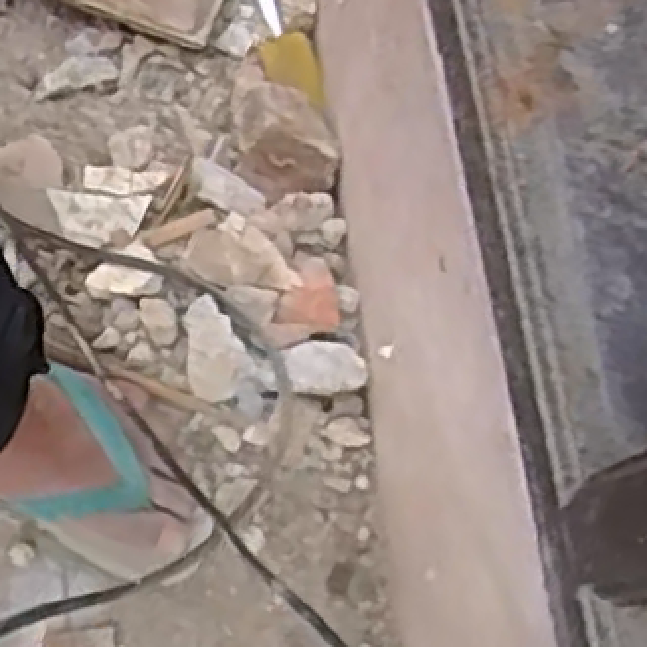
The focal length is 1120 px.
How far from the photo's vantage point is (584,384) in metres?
0.501

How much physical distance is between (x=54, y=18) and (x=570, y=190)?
56.6 centimetres

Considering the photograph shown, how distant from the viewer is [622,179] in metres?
0.529

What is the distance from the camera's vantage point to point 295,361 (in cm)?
82.0

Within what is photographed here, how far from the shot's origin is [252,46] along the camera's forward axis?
2.990 ft

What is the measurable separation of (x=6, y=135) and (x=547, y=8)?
0.518 meters

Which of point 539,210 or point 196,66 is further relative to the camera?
point 196,66

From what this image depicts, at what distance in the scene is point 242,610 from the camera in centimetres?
82.6

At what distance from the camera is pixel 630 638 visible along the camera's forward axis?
469 millimetres

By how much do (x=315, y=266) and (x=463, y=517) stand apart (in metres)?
0.288

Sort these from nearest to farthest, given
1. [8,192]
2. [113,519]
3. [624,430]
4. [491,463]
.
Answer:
[624,430], [491,463], [113,519], [8,192]

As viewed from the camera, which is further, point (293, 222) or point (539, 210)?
point (293, 222)

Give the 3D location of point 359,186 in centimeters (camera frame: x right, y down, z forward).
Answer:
(2.6, -10.1, 83.1)

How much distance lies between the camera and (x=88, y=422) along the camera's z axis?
31.72 inches

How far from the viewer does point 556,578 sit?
0.506 metres

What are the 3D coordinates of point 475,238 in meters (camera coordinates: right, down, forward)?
(0.073, -0.042, 0.556)

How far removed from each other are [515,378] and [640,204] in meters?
0.098

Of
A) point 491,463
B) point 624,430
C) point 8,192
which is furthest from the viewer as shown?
point 8,192

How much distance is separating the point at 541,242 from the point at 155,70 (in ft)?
1.679

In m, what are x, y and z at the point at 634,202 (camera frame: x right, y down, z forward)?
(0.141, -0.056, 0.527)

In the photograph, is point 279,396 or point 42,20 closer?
point 279,396

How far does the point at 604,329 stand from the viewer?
509mm

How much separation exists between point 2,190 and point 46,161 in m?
0.043
